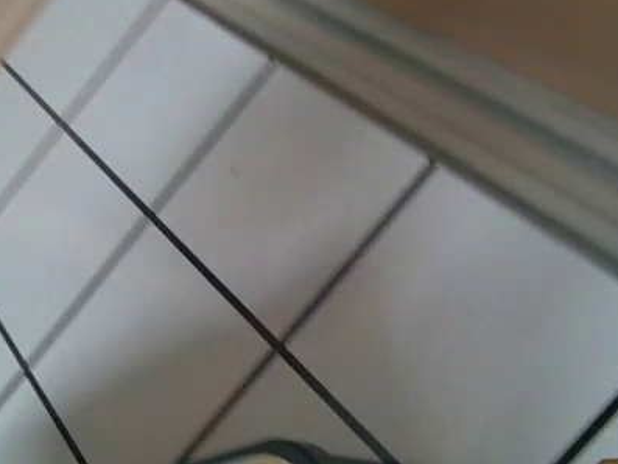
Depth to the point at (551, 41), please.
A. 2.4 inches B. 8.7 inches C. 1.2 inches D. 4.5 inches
B.
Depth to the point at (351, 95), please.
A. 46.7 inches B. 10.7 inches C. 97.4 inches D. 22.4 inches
B.
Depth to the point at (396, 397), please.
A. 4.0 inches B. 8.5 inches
B.
